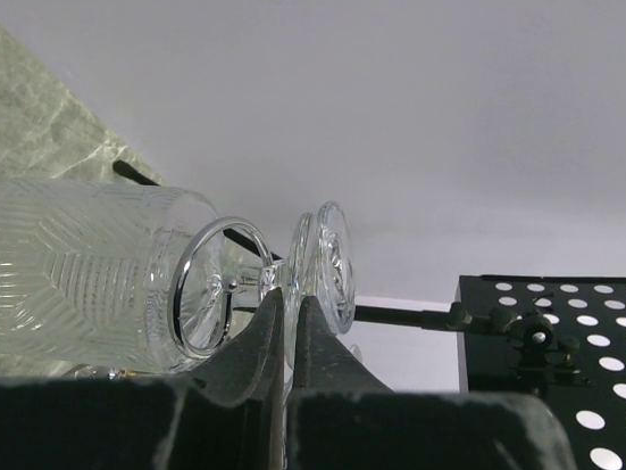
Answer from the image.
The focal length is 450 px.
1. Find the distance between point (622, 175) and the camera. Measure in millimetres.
The depth is 537 mm.
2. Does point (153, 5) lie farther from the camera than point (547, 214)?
nope
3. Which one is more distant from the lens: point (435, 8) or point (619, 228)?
Point (619, 228) lies farther out.
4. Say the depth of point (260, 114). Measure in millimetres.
Maybe 515 mm.
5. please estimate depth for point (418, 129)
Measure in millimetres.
Roughly 508 mm.
